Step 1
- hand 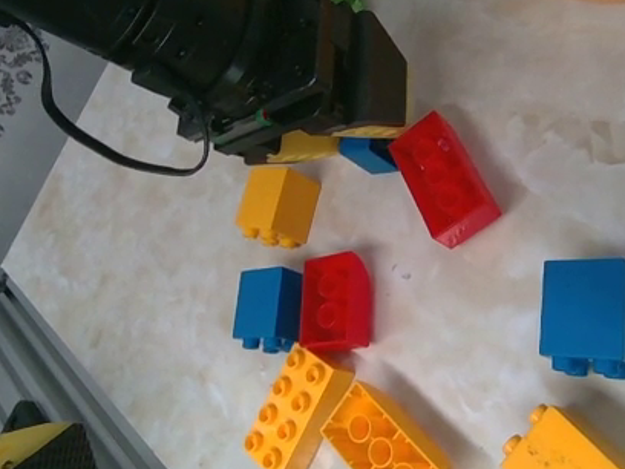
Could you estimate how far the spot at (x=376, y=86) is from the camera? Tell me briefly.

Looks like 27 centimetres.

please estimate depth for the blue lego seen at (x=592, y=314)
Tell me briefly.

22 centimetres or so.

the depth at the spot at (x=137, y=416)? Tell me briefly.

Around 42 centimetres.

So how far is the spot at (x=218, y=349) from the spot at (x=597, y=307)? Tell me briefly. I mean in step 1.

It comes to 24 centimetres.

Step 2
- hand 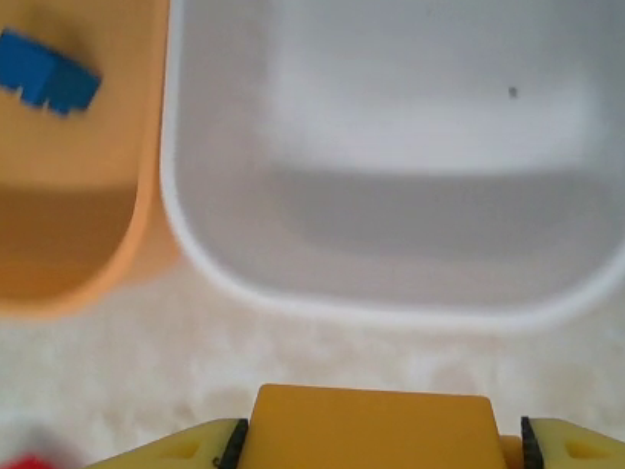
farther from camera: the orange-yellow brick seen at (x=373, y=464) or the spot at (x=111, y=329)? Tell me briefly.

It would be the spot at (x=111, y=329).

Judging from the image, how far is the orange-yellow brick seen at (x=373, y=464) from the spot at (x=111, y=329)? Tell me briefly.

They're about 23 centimetres apart.

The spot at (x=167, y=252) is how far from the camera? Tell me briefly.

Around 25 centimetres.

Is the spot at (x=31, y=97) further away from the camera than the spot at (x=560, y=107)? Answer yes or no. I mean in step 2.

yes

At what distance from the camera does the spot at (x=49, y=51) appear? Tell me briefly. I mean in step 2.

Roughly 28 centimetres from the viewpoint.

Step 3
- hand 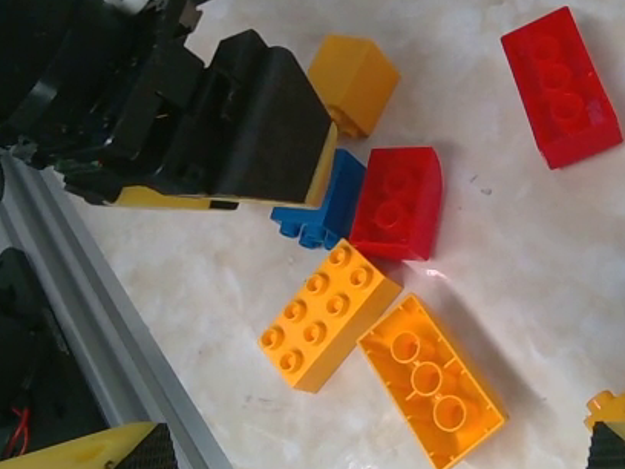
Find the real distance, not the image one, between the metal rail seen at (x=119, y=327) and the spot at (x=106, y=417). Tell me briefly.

My estimate is 6 centimetres.

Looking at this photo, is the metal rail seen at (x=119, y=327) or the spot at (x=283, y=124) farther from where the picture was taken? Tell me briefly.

the metal rail seen at (x=119, y=327)

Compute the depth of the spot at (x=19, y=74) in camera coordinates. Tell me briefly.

About 19 centimetres.

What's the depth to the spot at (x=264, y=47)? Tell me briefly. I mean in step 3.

22 centimetres.

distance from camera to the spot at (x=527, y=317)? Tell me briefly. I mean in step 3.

23 centimetres, roughly.

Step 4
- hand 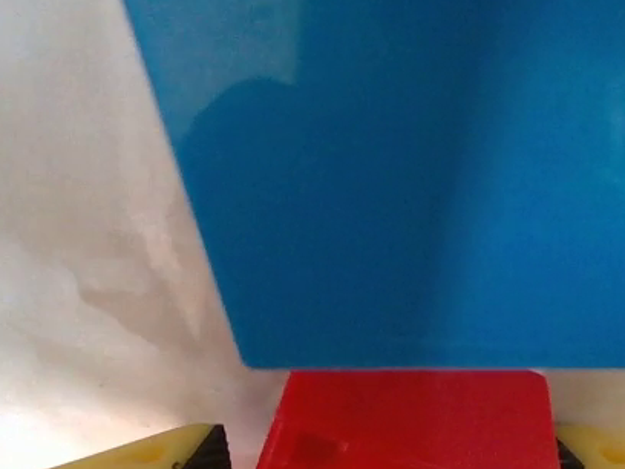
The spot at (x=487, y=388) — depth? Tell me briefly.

7 centimetres or so.

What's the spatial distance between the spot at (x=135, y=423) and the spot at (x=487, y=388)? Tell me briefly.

6 centimetres

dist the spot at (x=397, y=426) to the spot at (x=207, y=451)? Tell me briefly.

approx 3 centimetres

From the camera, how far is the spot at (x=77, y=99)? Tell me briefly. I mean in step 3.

20 centimetres.

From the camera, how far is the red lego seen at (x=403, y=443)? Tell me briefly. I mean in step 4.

Looks like 6 centimetres.

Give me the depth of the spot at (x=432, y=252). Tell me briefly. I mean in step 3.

I'd estimate 27 centimetres.

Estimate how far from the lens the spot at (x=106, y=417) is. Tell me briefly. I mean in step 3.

Roughly 35 centimetres.

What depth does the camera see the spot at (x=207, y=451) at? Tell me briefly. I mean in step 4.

Roughly 8 centimetres.

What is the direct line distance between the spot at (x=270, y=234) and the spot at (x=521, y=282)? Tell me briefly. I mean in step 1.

15 centimetres or so.

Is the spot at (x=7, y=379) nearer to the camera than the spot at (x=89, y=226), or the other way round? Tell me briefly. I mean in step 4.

The spot at (x=89, y=226), by the look of it.

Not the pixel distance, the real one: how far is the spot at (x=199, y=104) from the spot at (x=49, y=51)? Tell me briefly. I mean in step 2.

They're about 10 centimetres apart.

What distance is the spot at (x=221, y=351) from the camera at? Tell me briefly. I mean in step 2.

Approximately 28 centimetres.

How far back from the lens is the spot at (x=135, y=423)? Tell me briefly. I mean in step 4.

The spot at (x=135, y=423) sits about 11 centimetres away.

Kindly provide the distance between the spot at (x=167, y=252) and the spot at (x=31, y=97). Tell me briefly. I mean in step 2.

Roughly 9 centimetres in a straight line.

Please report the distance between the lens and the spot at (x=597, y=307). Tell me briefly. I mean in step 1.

Around 22 centimetres.

